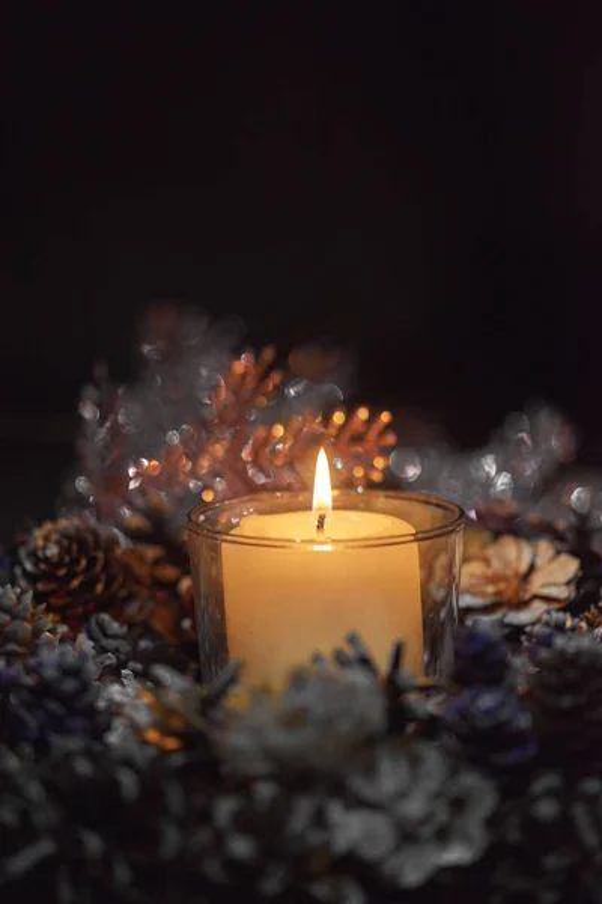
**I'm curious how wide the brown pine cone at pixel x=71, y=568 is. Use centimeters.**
about 3.3 cm

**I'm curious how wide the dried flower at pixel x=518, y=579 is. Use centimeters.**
about 3.3 cm

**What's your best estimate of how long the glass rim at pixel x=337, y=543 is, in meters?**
about 0.074 m

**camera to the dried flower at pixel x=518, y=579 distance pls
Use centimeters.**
about 51.6 cm

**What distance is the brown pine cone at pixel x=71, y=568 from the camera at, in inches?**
about 20.4 in

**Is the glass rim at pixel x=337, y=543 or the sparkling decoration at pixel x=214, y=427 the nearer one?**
the glass rim

